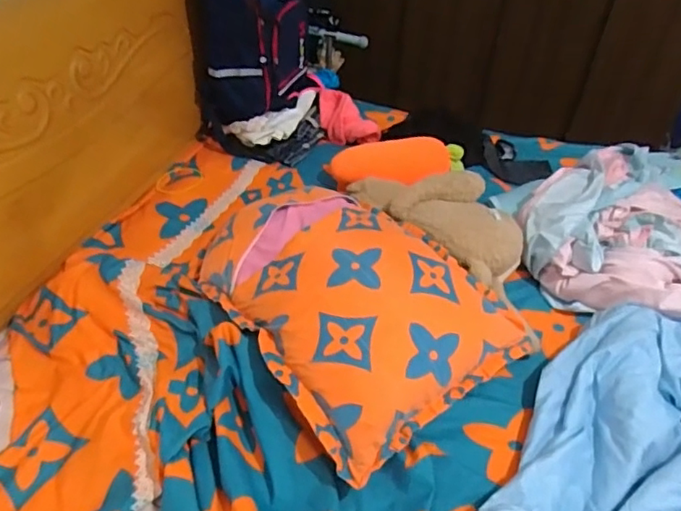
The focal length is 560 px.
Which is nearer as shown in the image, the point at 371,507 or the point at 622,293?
the point at 371,507

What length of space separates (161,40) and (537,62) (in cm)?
159.9

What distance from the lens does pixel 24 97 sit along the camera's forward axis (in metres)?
1.112

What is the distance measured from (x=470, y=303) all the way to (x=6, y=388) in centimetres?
88.9

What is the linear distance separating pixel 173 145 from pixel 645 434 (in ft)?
4.515

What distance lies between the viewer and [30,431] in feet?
3.266

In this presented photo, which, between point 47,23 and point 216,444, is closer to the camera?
point 216,444

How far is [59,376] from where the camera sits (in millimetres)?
1087

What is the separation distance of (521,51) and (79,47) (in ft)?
5.962

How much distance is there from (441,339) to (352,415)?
196 mm

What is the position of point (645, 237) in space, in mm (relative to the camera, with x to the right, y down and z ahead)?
(635, -37, 1165)

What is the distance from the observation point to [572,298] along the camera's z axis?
1.217 m

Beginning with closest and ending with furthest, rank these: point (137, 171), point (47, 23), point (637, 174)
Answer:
1. point (47, 23)
2. point (637, 174)
3. point (137, 171)

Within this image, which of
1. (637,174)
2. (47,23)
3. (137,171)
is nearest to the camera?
(47,23)

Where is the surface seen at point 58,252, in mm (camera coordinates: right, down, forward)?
(-648, -7, 1290)

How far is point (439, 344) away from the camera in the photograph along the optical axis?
3.094ft

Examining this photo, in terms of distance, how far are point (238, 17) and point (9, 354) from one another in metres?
0.974

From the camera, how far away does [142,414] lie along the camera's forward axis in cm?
100.7

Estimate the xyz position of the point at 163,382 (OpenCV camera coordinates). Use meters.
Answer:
(-0.326, 0.234, 1.032)

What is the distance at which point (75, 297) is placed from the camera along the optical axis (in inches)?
47.68

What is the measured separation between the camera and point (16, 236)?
1170 mm

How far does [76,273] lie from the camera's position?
4.120ft

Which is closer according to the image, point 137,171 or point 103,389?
point 103,389
